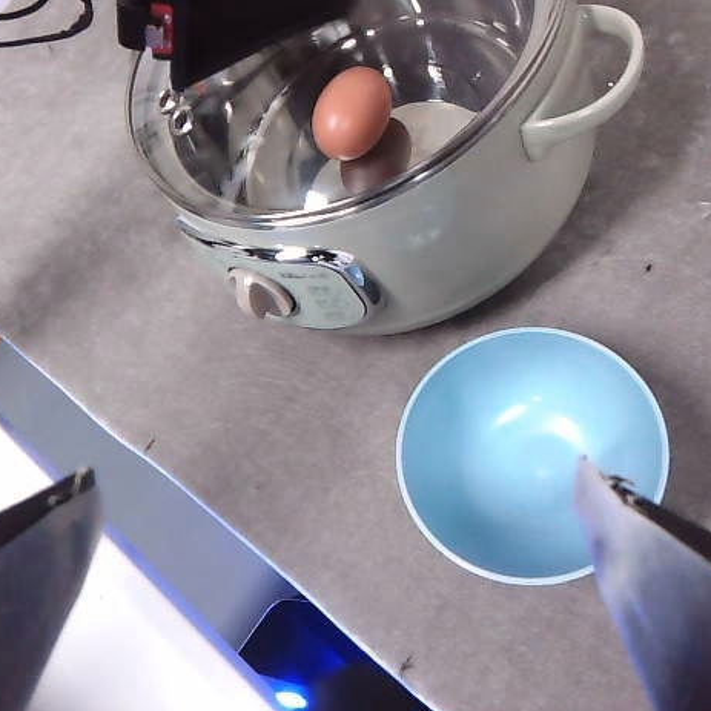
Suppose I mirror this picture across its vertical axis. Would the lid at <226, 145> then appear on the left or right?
right
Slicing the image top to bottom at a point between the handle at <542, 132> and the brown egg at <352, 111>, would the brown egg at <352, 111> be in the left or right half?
left
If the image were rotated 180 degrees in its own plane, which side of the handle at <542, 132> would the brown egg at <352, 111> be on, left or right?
right
